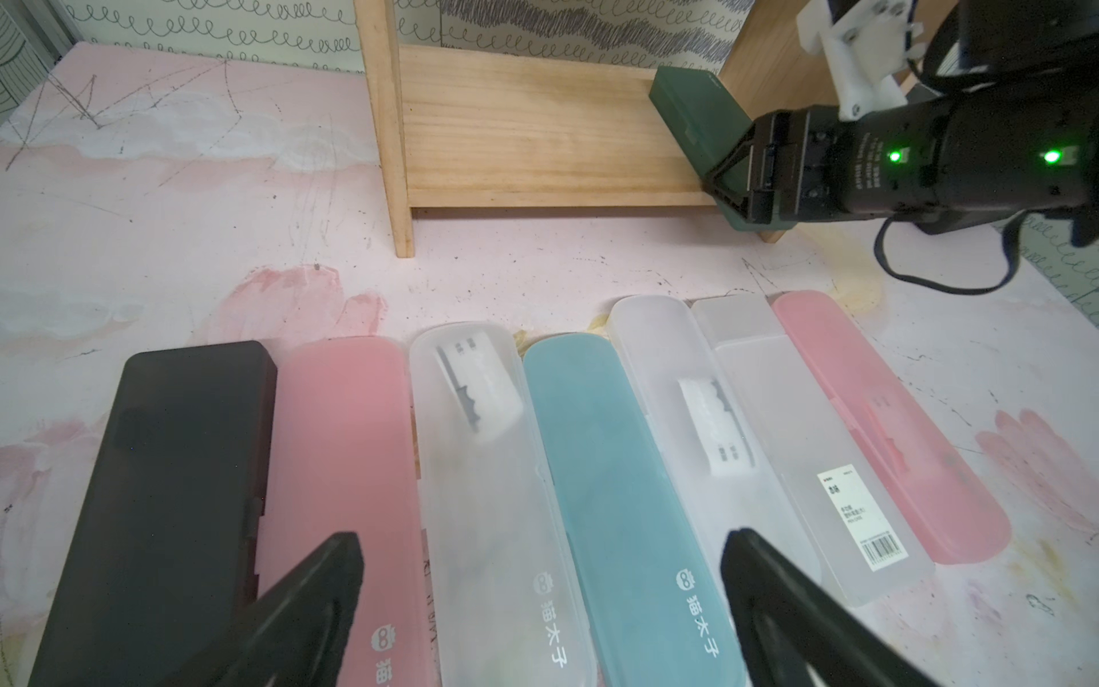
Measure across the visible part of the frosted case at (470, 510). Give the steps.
True size ≈ 7.6 cm
Edges: (424, 516), (556, 501)
Size in the image = √((556 - 424)² + (516 - 501)²) = 133 px
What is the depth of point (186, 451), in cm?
20.2
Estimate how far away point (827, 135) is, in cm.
24.5
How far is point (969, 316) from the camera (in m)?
0.428
